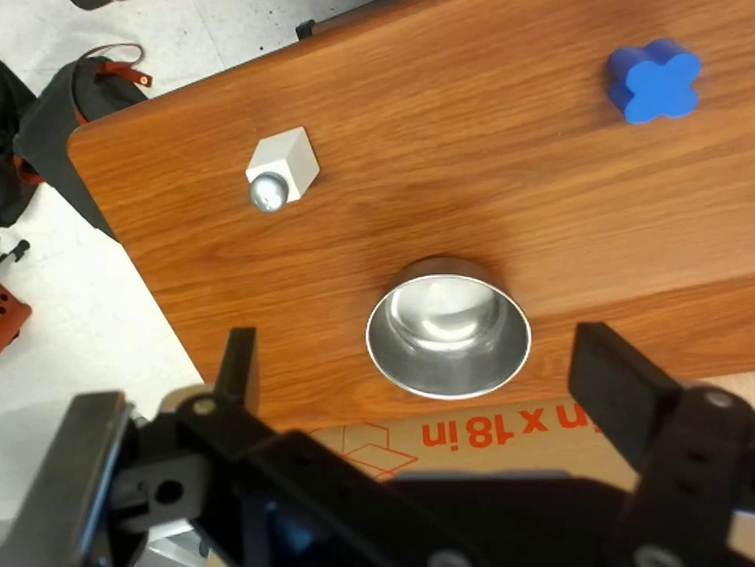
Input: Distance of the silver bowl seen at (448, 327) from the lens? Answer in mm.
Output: 482mm
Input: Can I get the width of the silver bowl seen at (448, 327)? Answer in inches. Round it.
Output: 5in
